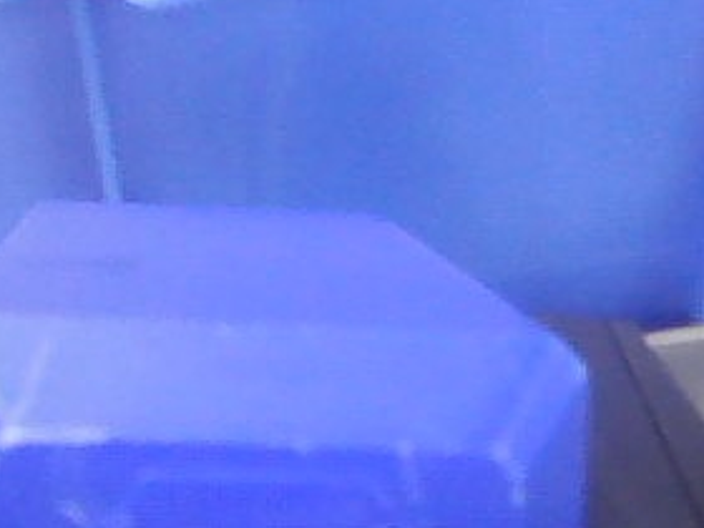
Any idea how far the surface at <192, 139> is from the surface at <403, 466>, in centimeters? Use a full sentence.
In the real scene, the surface at <192, 139> and the surface at <403, 466> are separated by 12.9 cm, point to point.
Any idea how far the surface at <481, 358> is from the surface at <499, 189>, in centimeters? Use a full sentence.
In the real scene, the surface at <481, 358> and the surface at <499, 189> are separated by 16.5 cm, point to point.
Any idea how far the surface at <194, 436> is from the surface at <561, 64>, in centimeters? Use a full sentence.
In the real scene, the surface at <194, 436> and the surface at <561, 64> are separated by 15.1 cm, point to point.
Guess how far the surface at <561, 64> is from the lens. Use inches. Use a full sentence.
Relative to the camera, the surface at <561, 64> sits at a depth of 8.3 in.
